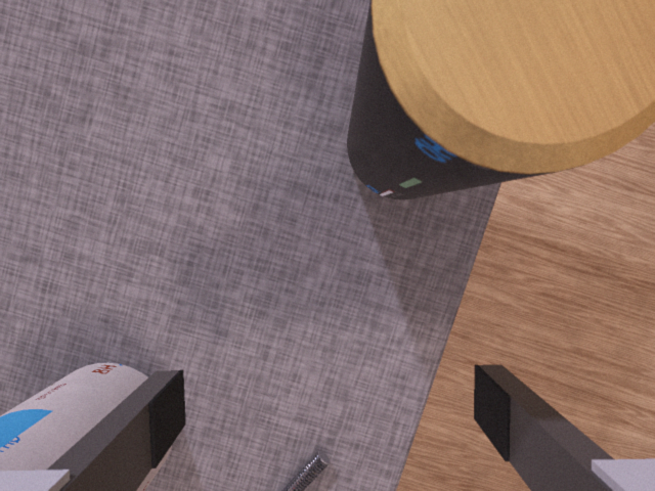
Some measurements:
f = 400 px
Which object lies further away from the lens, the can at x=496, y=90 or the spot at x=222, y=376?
spot at x=222, y=376
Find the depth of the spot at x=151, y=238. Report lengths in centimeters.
19.8
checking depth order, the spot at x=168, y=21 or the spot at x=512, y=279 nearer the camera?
spot at x=168, y=21
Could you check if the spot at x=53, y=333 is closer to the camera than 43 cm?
Yes
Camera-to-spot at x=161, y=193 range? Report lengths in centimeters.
19.6
